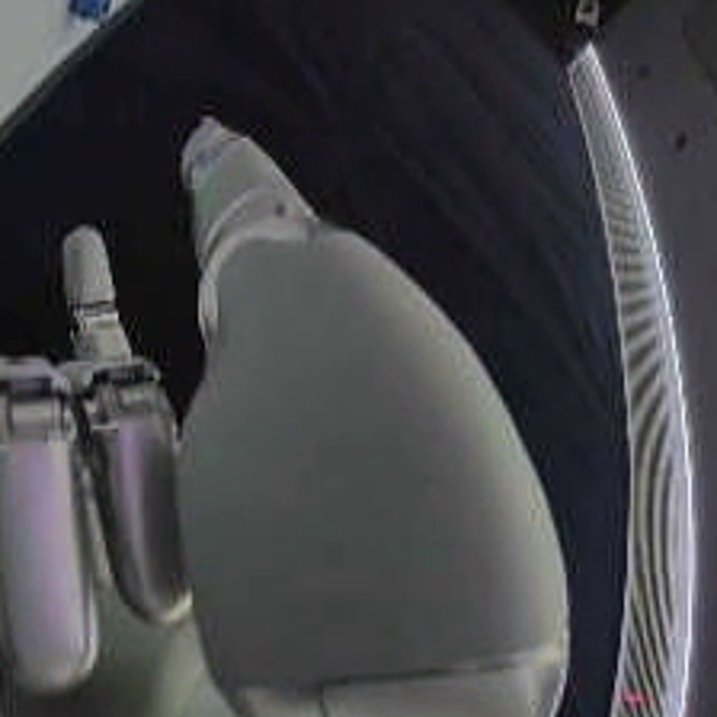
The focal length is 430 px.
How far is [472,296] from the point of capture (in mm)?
1017

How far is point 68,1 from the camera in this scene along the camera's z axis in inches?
6.86

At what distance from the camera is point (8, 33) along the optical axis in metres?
0.136

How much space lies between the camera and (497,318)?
105.8 cm

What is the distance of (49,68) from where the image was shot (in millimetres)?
194

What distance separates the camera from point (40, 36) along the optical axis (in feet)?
0.544

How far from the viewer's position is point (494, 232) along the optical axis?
3.818 feet

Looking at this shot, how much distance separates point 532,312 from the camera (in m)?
1.174
